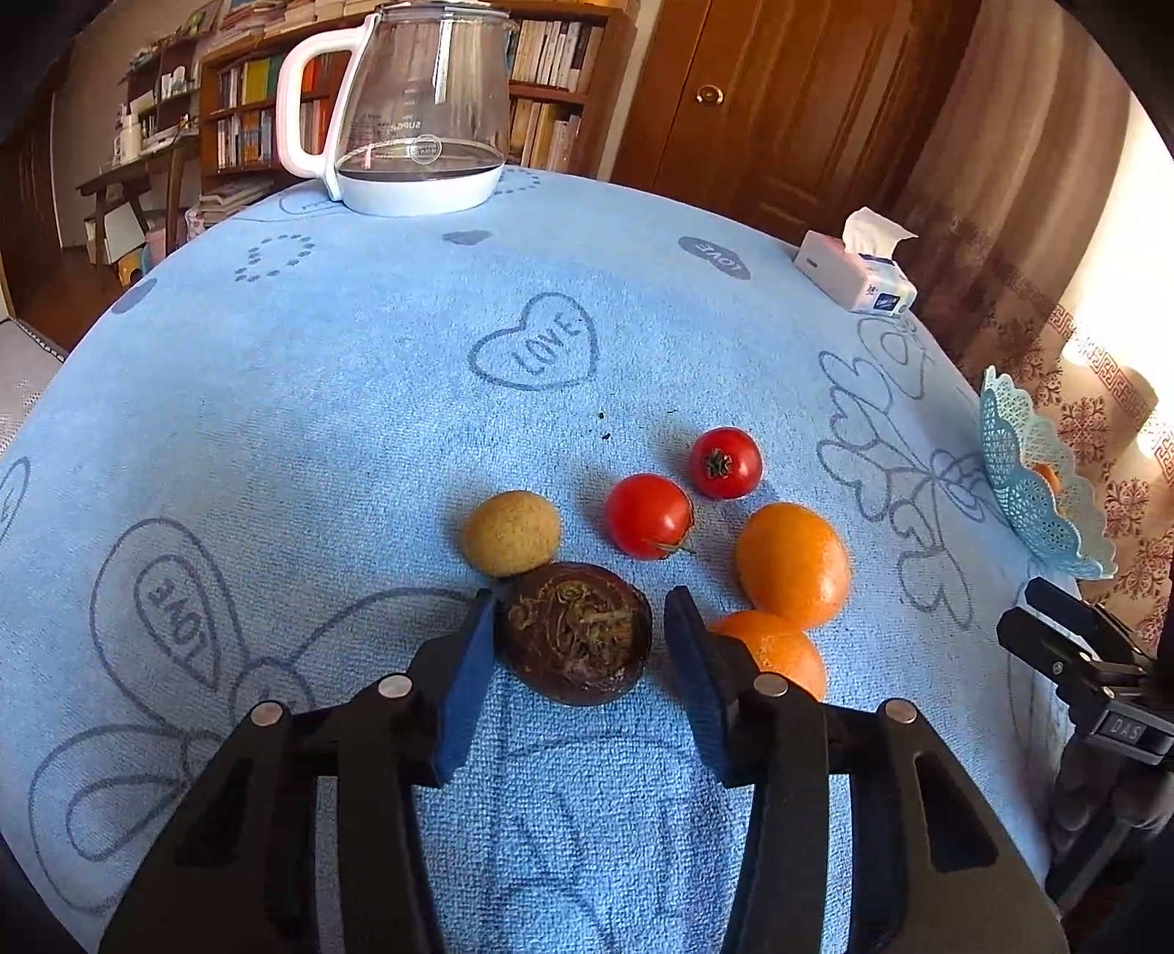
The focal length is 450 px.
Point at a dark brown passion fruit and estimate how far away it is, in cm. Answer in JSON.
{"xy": [573, 633], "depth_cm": 10.6}
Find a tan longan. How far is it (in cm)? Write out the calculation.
Position in the image: (511, 533)
Endpoints: (460, 552), (559, 515)
Span in pixels = sqrt((559 - 460)**2 + (552 - 515)**2) = 106 px
True span ~ 3.1 cm
Depth = focal length * true span / span in pixels = 450 * 3.1 / 106 = 13.2 cm
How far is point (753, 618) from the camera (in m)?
0.119
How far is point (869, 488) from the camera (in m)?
0.202
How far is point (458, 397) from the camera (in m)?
0.175
